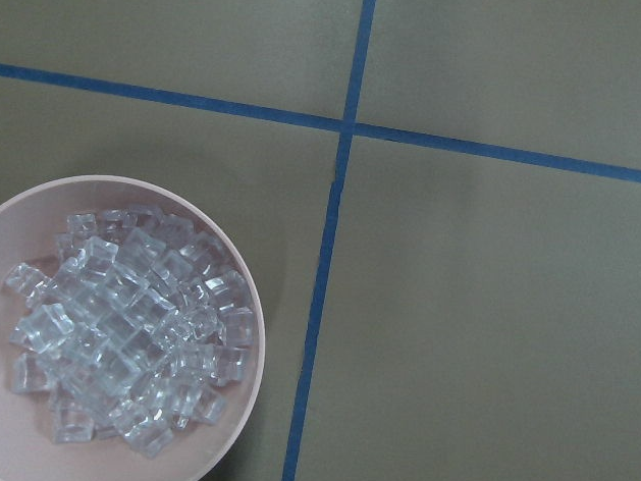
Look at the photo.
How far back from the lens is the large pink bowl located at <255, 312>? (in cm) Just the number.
29.5
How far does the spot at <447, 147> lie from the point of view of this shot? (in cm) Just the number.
38.3
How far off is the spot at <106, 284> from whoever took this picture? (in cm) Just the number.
32.3
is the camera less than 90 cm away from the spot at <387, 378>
Yes
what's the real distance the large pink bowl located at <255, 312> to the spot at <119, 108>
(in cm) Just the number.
21.2
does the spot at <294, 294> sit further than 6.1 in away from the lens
Yes
